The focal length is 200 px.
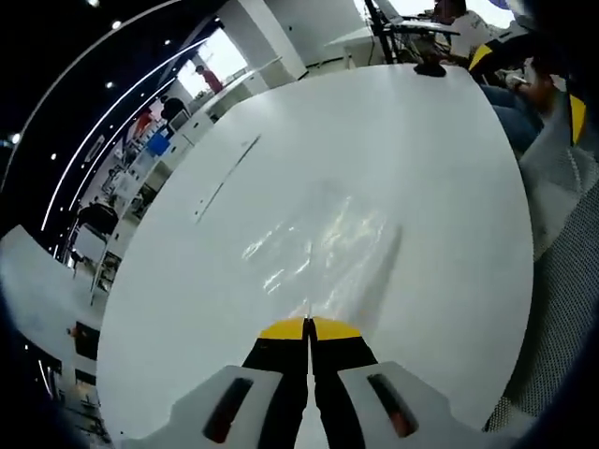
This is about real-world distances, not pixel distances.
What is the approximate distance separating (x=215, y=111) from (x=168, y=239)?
328.2 cm

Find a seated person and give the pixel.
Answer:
[459, 22]

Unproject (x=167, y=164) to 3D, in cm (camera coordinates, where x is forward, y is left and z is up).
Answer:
(182.3, 160.4, 72.5)

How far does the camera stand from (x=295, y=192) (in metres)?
0.319

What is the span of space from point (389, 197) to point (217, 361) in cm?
32.9

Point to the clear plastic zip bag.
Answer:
(323, 253)

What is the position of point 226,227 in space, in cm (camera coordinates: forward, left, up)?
(35.6, 14.7, -0.3)

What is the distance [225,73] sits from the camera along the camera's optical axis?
12.899ft

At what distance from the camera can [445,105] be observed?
0.275 meters

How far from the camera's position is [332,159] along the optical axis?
0.322 meters

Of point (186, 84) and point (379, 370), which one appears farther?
point (186, 84)

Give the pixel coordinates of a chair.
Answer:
[562,309]

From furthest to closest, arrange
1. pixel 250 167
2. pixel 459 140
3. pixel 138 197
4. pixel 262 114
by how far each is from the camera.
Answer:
pixel 138 197 → pixel 262 114 → pixel 250 167 → pixel 459 140

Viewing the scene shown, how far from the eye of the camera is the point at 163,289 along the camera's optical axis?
0.366 meters

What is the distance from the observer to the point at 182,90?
3.984 m

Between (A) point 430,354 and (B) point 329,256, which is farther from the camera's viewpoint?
(B) point 329,256

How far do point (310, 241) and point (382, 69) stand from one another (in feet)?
2.166

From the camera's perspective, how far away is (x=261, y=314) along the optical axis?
230 millimetres

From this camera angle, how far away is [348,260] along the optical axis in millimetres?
217
